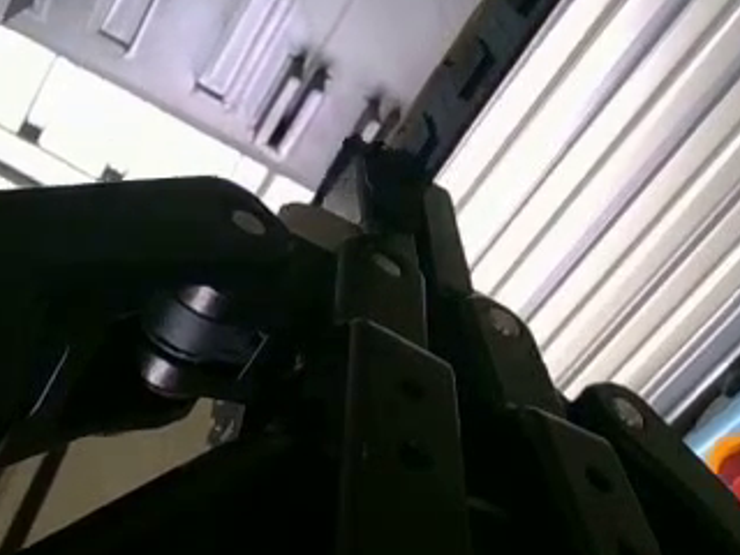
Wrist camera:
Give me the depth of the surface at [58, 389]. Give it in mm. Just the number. 92
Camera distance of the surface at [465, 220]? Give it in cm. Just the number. 41.5
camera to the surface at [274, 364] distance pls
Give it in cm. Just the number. 11.0
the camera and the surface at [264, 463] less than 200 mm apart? Yes.
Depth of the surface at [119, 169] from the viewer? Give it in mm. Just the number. 400
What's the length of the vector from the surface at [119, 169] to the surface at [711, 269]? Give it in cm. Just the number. 27.5
